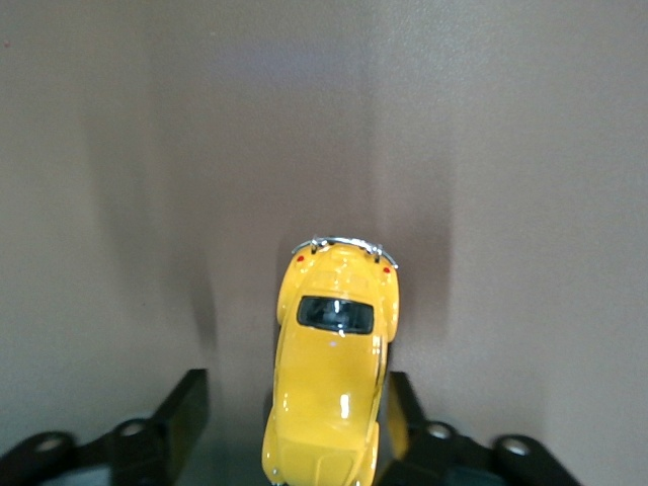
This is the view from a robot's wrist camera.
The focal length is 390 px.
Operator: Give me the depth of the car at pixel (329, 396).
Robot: 5.3 inches
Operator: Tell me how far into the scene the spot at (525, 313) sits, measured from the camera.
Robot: 6.2 inches
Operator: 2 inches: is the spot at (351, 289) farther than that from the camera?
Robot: Yes
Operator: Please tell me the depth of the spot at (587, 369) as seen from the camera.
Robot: 6.3 inches
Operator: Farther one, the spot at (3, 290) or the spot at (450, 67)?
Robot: The spot at (3, 290)
